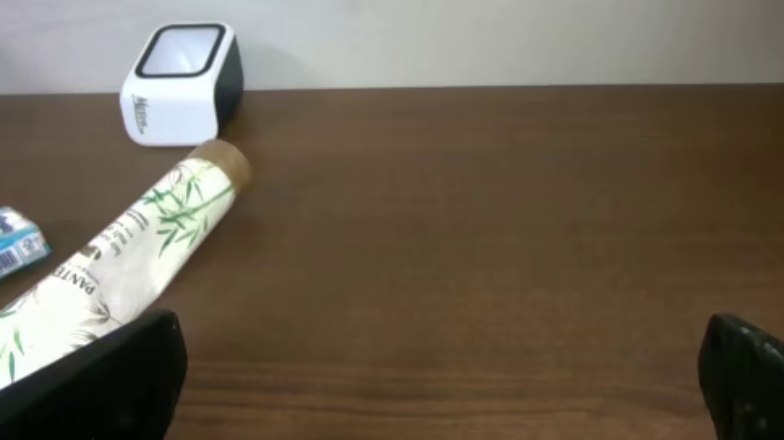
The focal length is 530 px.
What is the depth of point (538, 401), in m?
0.27
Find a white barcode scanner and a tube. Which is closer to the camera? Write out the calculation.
White barcode scanner: pixel (182, 86), depth ≈ 49.1 cm
Tube: pixel (107, 283), depth ≈ 29.6 cm
Comparison: 29.6 < 49.1
Answer: tube
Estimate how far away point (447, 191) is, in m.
0.44
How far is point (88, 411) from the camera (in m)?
0.07
